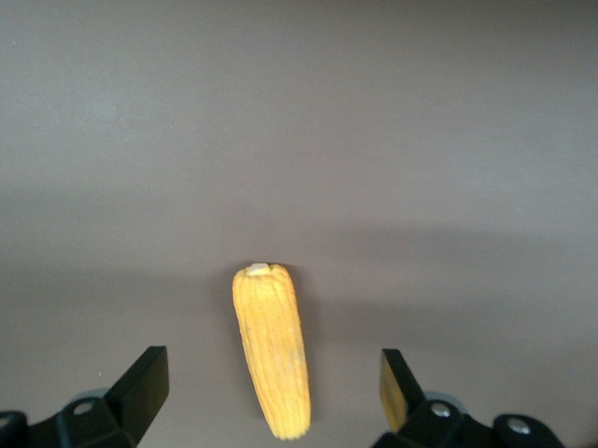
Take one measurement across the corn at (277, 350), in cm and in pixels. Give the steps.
Physical span ≈ 4.7 cm
Endpoints: (246, 357), (303, 345)
Apparent span = sqrt((303 - 246)^2 + (357 - 345)^2) = 58 px
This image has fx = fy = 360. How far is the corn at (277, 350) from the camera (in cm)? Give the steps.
Distance = focal length * physical span / apparent span = 360 * 4.7 / 58 = 29.2 cm
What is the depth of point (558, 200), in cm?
32.0
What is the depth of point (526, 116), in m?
0.31
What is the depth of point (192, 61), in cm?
29.4
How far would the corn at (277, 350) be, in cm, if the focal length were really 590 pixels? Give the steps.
Distance = focal length * physical span / apparent span = 590 * 4.7 / 58 = 47.8 cm
